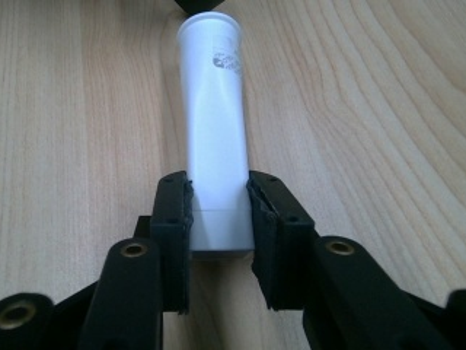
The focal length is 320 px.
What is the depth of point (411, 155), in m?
0.126
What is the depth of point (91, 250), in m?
0.107
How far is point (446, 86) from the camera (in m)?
0.141
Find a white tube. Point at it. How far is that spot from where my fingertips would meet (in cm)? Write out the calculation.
Where the fingertips would meet: pixel (215, 199), depth ≈ 11.2 cm
White tube: pixel (214, 139), depth ≈ 9.2 cm
Ahead = object depth − fingertip depth = 9.2 − 11.2 = -2.0 cm
Right of the fingertips ≈ -0.2 cm
Down from the fingertips ≈ -1.9 cm
Straight-line distance = √(ahead² + right² + down²) = √((-2.0)² + (-0.2)² + (-1.9)²) = 2.8 cm
